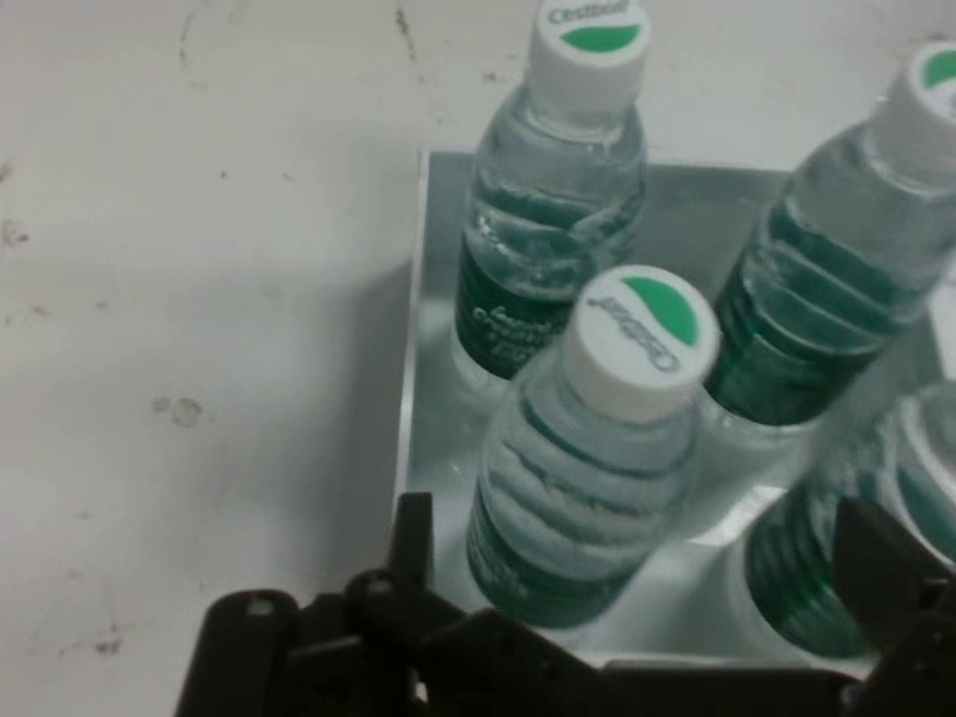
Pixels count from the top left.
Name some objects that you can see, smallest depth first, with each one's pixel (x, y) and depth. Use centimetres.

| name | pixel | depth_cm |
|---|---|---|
| clear plastic water bottle | [589, 460] | 22.0 |
| clear plastic water bottle | [905, 463] | 23.5 |
| clear plastic water bottle | [556, 197] | 27.4 |
| clear plastic water bottle | [852, 251] | 27.4 |
| clear plastic tray | [687, 601] | 35.4 |

